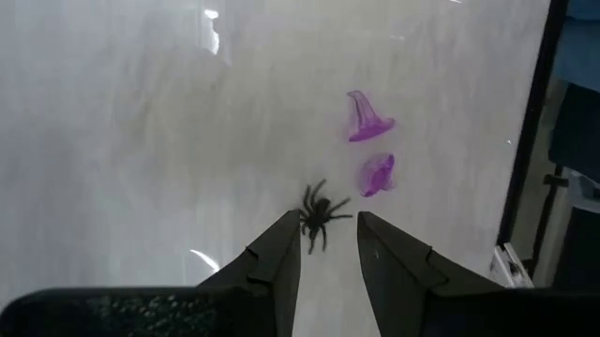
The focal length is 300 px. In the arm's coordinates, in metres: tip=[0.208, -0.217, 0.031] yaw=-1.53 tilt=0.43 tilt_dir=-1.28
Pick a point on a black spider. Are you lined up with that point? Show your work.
Black spider: pixel (315, 216)
Going straight down, the gripper lands at: (295, 196)
Offset right in the image ~ 0.010 m
Offset up in the image ~ -0.011 m
Image right, in the arm's axes = (cos(yaw), sin(yaw)) = (cos(-1.53), sin(-1.53)) = (0.041, -0.999)
Image up, in the arm's axes = (-sin(yaw), cos(yaw)) = (0.999, 0.041)
Move = offset right * image right + offset up * image up = 0.010 * (0.041, -0.999) + (-0.011) * (0.999, 0.041) = (-0.011, -0.010) m
Target = tip + move = (0.208, -0.217) + (-0.011, -0.010) = (0.197, -0.227) m
Length of the move = sqrt((-0.011)**2 + (-0.010)**2) = 0.015 m
Lined up (within 0.02 m)? 0.015 < 0.02, so yes
